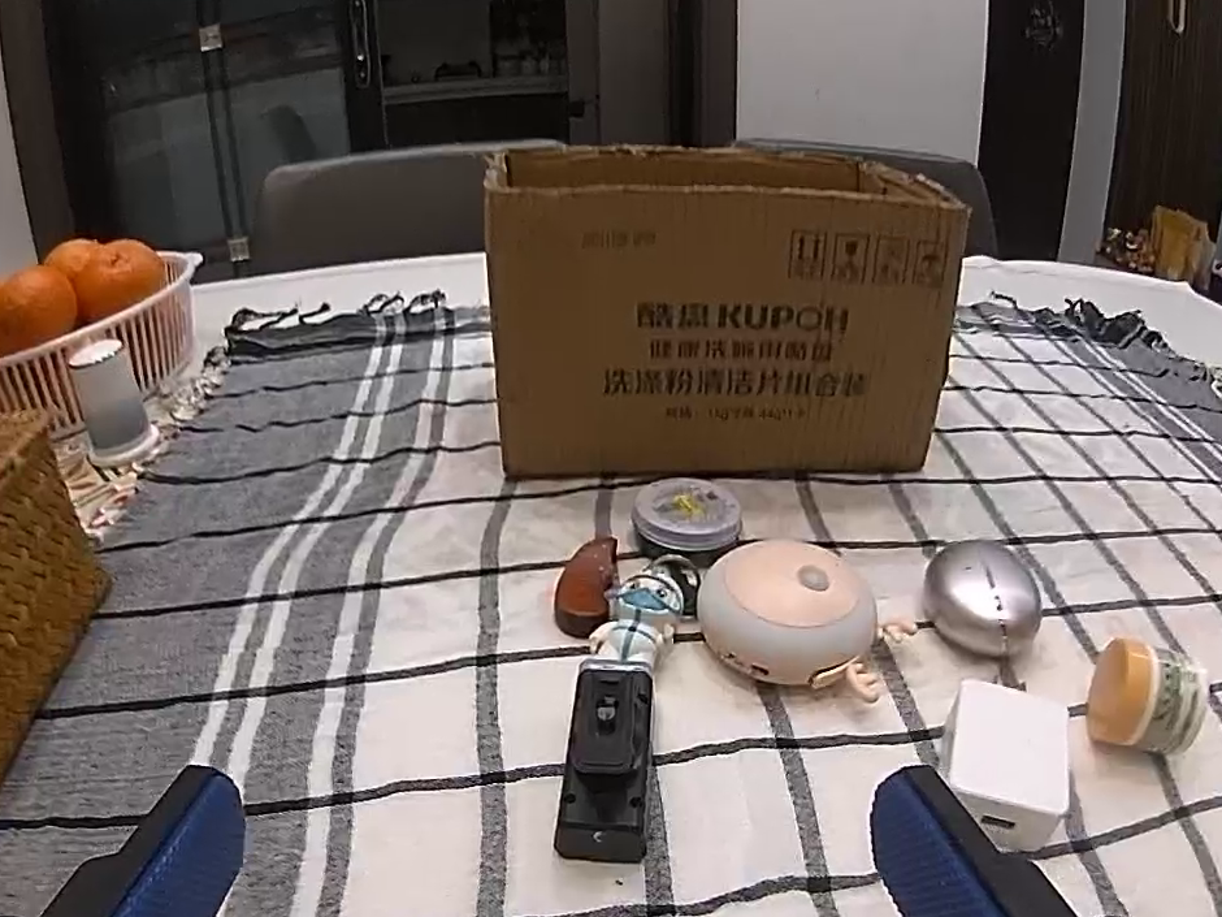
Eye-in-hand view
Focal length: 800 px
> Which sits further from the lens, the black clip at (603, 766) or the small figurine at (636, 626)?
small figurine
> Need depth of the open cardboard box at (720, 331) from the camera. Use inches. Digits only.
14.1
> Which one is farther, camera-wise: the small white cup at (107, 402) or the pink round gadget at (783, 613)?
small white cup
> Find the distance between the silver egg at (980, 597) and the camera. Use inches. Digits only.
11.3
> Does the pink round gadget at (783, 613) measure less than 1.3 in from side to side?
no
